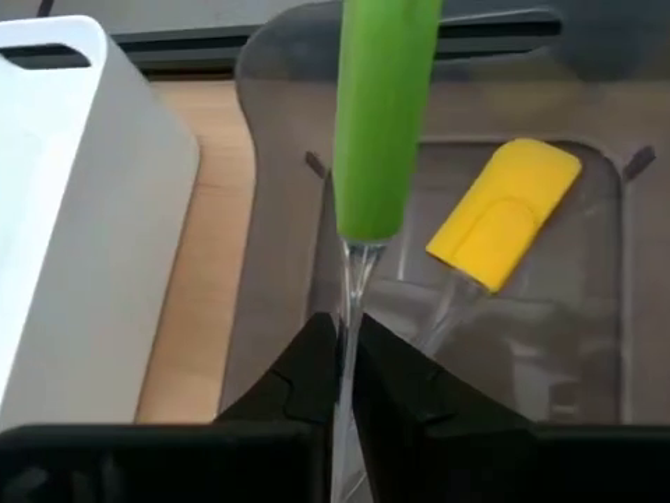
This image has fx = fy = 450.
The point at 593,50 is how far from the camera? Use centimeters. Just the number. Answer: 15.1
I'm wondering how far the yellow spatula located at 504,210 is from the green spatula located at 383,119. Use centimeters. Just the number. Answer: 13.6
What's the range from the camera to the yellow spatula located at 504,210? Use centimeters. Just the number. Answer: 19.0
What's the depth to the grey tray located at 627,308? Use centimeters. Just the number. Answer: 17.1
Tell me how far into the scene the point at 515,387 sits, measured from the camera. Use centimeters. Just the number. Answer: 18.0
Between the green spatula located at 383,119 and the point at 205,101, which is further from where the shot was taken? Answer: point at 205,101
How far away does the point at 645,169 sit from the point where this was shot? Use centimeters. Just the number. Answer: 17.8
